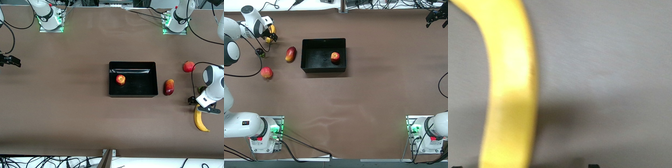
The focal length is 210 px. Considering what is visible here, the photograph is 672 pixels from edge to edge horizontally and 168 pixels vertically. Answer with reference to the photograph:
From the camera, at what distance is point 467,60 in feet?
0.57

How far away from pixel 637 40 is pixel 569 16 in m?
0.06

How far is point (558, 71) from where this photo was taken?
0.17 metres

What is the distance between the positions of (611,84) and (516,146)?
89 millimetres

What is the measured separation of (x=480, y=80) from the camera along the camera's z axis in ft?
0.57

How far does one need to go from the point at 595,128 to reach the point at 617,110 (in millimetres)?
22

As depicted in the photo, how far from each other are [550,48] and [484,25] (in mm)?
55

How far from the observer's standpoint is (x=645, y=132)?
0.572ft

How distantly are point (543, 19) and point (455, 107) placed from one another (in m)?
0.11

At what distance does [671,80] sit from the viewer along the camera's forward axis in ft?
0.57

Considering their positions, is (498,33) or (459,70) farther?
(459,70)

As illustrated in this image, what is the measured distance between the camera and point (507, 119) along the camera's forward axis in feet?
0.47

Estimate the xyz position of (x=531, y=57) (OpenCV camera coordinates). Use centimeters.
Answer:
(-2.0, -1.9, 14.8)

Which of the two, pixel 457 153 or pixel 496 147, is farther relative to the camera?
pixel 457 153

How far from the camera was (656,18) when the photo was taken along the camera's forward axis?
176 mm

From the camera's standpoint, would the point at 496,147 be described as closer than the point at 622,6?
Yes

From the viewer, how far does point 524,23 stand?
0.488ft

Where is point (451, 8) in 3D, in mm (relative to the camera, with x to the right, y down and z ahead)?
(-94, -65, 175)

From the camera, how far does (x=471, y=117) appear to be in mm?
173

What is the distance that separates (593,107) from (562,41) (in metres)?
0.06

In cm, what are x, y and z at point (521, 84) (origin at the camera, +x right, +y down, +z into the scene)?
(-2.7, 0.0, 14.4)
